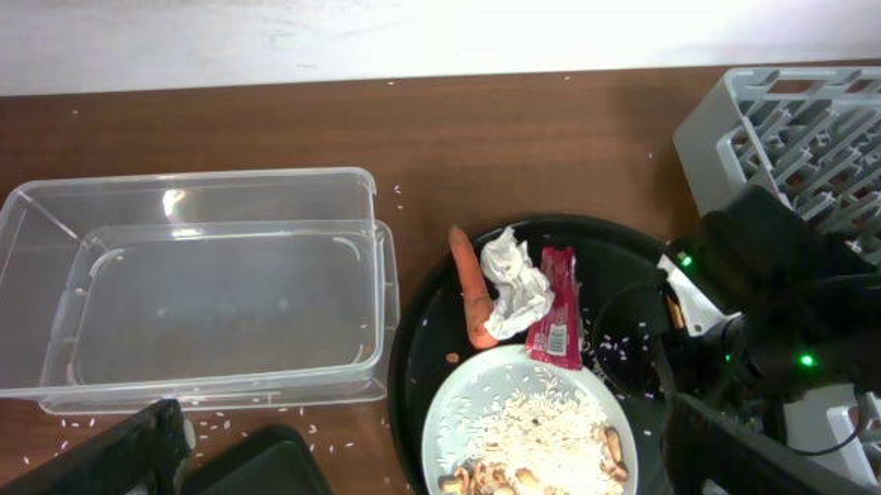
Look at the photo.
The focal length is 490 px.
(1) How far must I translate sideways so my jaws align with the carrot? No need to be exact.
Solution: Right: 4 cm
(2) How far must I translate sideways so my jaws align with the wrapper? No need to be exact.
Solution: Right: 13 cm
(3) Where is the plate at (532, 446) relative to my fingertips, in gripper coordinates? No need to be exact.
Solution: Right: 9 cm, down: 27 cm and forward: 24 cm
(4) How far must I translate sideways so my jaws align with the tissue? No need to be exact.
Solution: Right: 8 cm
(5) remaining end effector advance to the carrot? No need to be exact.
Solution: Roughly 35 cm
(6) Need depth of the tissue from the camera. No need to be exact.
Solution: Roughly 49 cm
